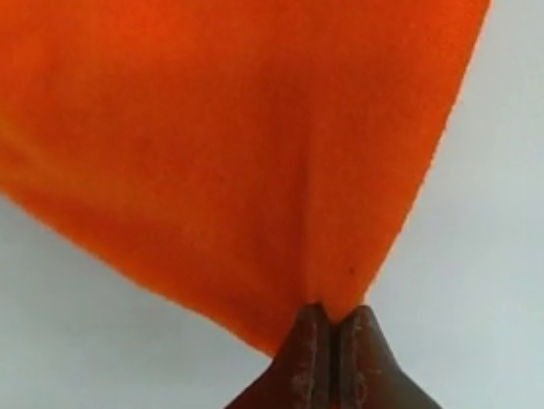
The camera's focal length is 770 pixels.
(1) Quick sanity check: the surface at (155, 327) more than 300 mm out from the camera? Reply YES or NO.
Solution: NO
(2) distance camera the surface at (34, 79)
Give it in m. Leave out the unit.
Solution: 0.165
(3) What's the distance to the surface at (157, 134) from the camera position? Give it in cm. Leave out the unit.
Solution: 16.5
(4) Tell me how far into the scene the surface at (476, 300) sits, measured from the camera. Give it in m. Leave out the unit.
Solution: 0.184
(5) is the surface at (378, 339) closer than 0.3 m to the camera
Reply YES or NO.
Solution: YES
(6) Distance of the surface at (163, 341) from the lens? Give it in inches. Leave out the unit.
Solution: 7.7
